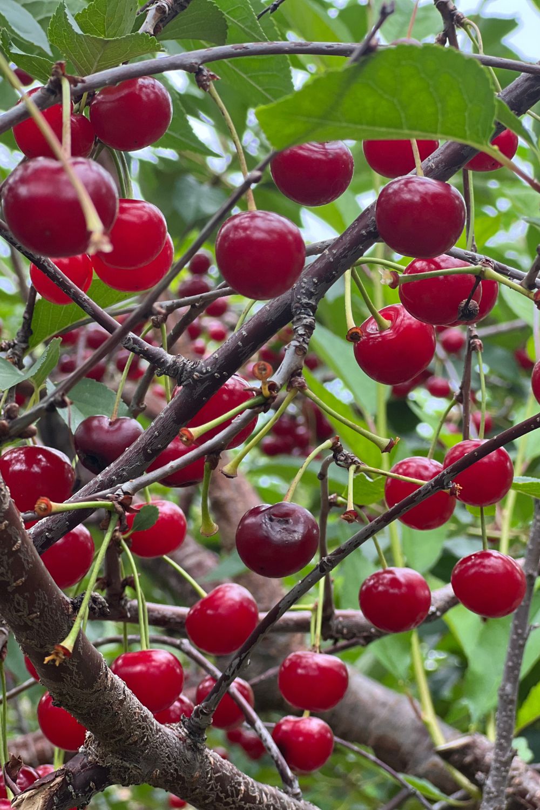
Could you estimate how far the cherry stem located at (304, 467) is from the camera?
30.1 centimetres, roughly.

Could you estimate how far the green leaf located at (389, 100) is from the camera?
23.3 centimetres, roughly.

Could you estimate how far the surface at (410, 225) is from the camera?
26.4 centimetres, roughly.

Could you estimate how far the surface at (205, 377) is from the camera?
27.3 centimetres, roughly.

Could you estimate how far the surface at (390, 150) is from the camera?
31.6 centimetres, roughly.

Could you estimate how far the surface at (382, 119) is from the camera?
23.5 centimetres, roughly.

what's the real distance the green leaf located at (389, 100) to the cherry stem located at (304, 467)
~10.4 centimetres

